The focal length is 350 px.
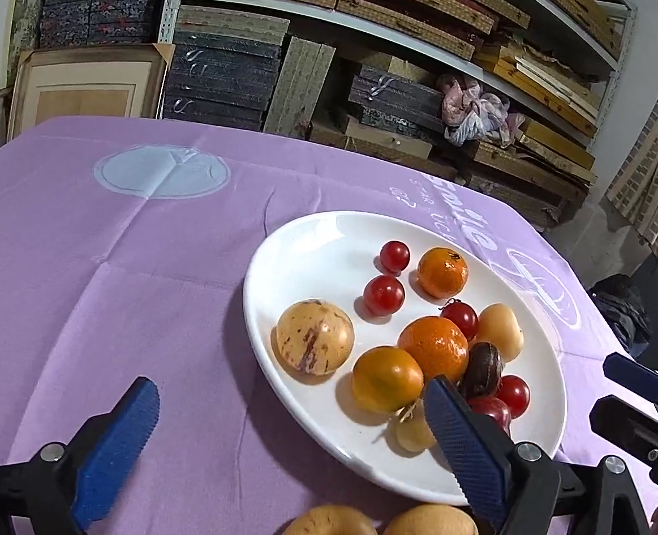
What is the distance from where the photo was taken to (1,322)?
149 millimetres

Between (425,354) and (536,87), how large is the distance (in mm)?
1423

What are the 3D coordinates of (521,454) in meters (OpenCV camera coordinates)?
(0.050, 0.046, 0.068)

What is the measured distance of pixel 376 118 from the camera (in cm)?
120.8

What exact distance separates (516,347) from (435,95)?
1227 mm

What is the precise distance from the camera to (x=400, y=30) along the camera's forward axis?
1.005 m

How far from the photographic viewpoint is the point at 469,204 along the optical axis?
0.598m

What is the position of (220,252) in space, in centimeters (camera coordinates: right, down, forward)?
(-8.9, -1.3, 27.8)

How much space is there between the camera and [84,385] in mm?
149

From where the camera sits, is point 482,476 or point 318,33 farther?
point 318,33

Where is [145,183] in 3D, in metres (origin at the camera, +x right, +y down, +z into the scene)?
(-0.194, -0.093, 0.329)

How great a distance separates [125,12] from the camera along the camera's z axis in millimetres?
867

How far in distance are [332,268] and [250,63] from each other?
1100 mm

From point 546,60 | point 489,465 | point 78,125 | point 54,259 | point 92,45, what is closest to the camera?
point 489,465

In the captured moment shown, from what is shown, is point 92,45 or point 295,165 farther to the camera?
point 92,45

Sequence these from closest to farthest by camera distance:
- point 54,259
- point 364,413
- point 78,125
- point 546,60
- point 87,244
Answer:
point 364,413
point 54,259
point 87,244
point 78,125
point 546,60

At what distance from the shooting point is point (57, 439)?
0.391 feet

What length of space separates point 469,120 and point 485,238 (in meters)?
0.861

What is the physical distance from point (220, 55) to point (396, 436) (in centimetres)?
127.0

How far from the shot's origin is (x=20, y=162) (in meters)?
0.295

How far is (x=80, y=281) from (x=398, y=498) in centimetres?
25.1

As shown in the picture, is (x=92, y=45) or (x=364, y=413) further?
(x=92, y=45)

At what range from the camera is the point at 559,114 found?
1.151 meters
